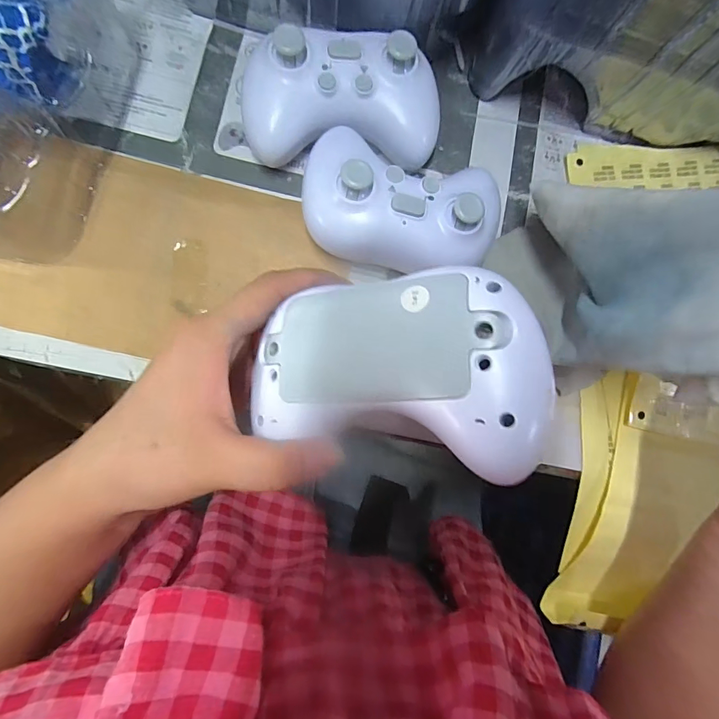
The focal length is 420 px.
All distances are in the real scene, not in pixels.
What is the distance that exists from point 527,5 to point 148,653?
326 mm

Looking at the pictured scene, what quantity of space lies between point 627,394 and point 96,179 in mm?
336

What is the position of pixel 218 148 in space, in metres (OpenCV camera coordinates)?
(-0.085, -0.128, 0.252)

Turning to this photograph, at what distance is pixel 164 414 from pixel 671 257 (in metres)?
0.214

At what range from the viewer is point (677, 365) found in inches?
6.92

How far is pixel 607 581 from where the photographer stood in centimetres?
27.9

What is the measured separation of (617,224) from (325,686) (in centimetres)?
23.1

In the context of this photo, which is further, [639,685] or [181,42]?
[181,42]

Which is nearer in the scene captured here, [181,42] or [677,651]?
[677,651]

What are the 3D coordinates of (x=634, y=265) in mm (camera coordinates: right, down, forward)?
(126, -43, 190)

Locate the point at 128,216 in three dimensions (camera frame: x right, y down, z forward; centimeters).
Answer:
(-13.0, -8.1, 23.5)

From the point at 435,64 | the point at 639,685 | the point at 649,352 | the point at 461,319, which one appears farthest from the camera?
the point at 435,64

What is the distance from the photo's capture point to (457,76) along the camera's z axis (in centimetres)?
28.0

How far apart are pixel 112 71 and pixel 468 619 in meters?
0.348

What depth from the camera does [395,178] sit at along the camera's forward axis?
22.0 centimetres

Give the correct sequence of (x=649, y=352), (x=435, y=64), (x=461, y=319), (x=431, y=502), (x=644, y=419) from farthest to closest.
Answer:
(x=431, y=502) → (x=435, y=64) → (x=644, y=419) → (x=649, y=352) → (x=461, y=319)

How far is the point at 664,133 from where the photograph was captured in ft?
0.918

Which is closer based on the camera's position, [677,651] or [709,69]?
[677,651]

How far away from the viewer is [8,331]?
22.3 centimetres

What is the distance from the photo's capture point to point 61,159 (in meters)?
0.231

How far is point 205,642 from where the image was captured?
138 mm

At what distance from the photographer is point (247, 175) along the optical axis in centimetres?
25.3

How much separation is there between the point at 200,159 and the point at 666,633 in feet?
1.151
